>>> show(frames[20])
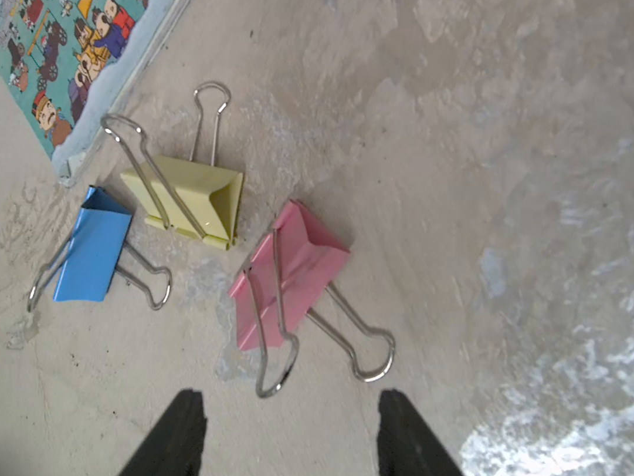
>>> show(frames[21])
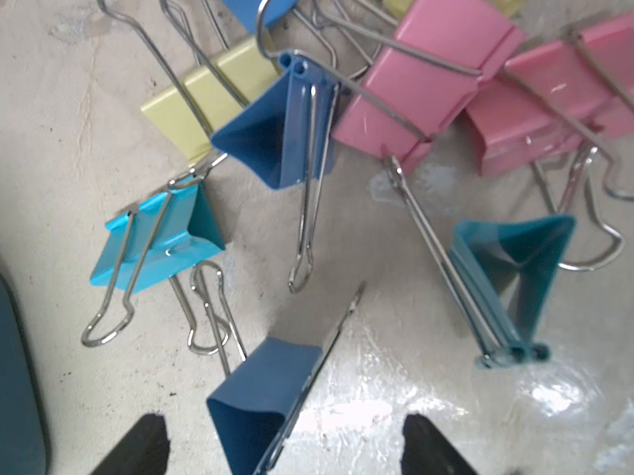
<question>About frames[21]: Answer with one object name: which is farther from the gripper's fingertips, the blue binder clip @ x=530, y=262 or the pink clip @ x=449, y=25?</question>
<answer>pink clip</answer>
